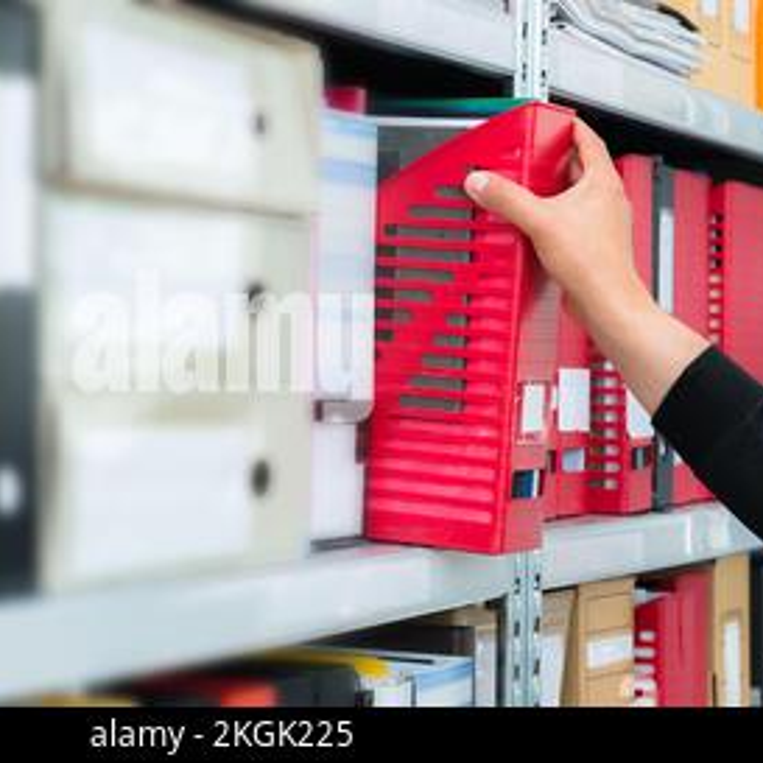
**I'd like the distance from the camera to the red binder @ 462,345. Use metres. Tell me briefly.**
Around 1.73 m.

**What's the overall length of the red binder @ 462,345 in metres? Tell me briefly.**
Best guess, 0.33 m.

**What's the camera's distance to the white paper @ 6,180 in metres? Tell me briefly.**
Approximately 1.34 m.

